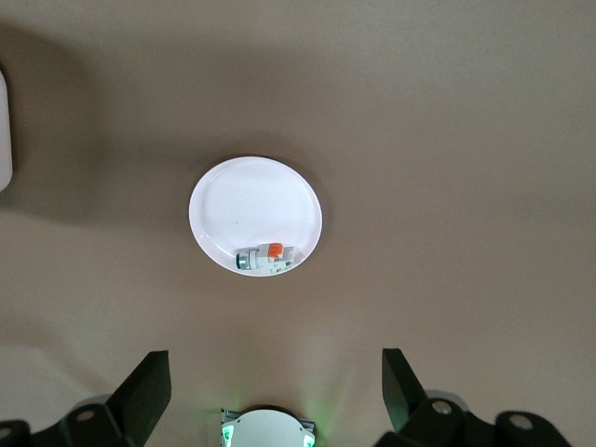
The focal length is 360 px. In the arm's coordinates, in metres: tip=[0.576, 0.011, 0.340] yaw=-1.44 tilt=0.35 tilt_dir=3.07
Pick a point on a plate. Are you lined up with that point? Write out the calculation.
Plate: at (251, 202)
Where the gripper would land: (307, 154)
Error right in the picture ≈ -0.077 m
Error up in the picture ≈ -0.067 m
Picture right, in the arm's axes = (cos(yaw), sin(yaw)) = (cos(-1.44), sin(-1.44)) = (0.130, -0.991)
Picture up, in the arm's axes = (-sin(yaw), cos(yaw)) = (0.991, 0.130)
Move = error right × picture right + error up × picture up = -0.077 × (0.130, -0.991) + (-0.067) × (0.991, 0.130) = (-0.076, 0.068) m
Goal = tip + move = (0.576, 0.011) + (-0.076, 0.068) = (0.500, 0.079) m
Length of the move = √((-0.076)² + 0.068²) = 0.102 m
Lined up (within 0.02 m)? 0.102 ≥ 0.02, so no
